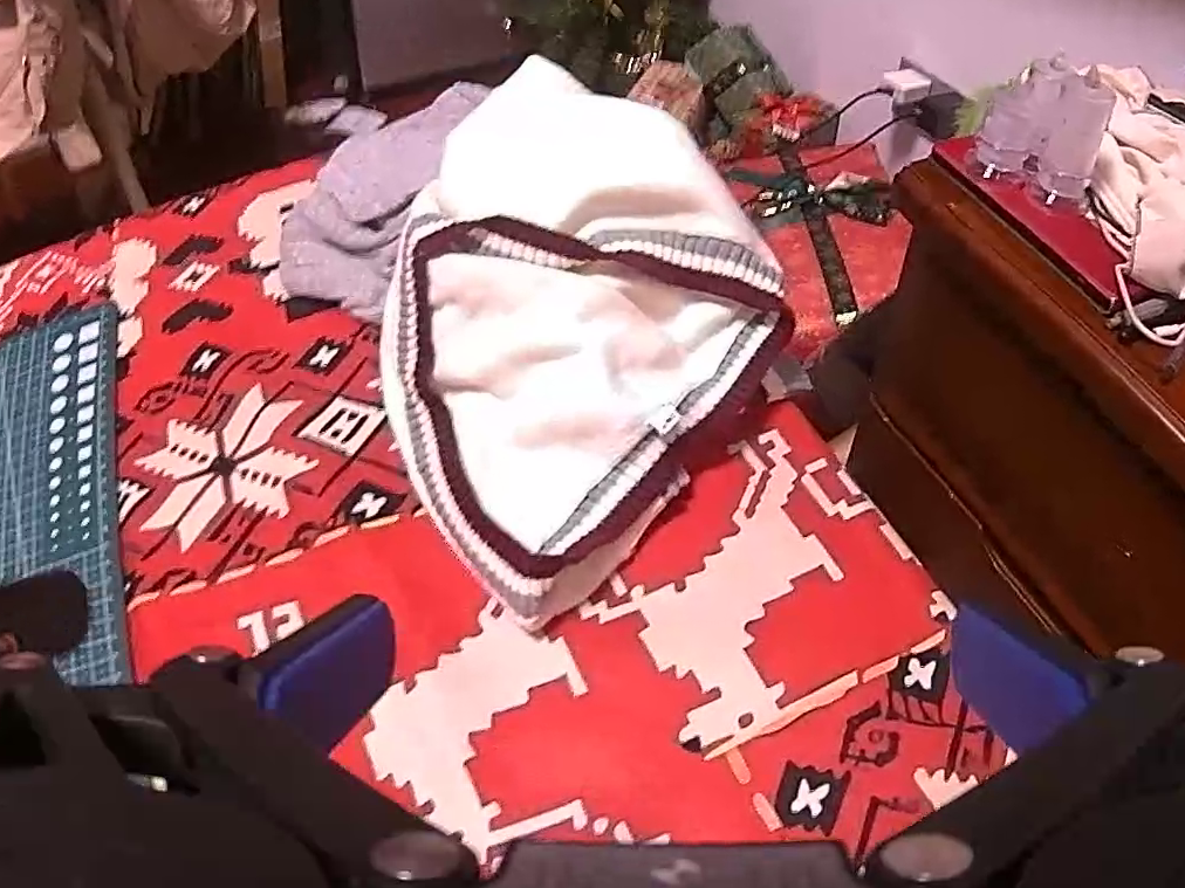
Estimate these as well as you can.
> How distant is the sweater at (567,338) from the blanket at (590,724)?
15.3 centimeters
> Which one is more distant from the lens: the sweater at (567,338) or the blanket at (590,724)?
the sweater
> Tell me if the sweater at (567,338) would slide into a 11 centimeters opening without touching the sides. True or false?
false
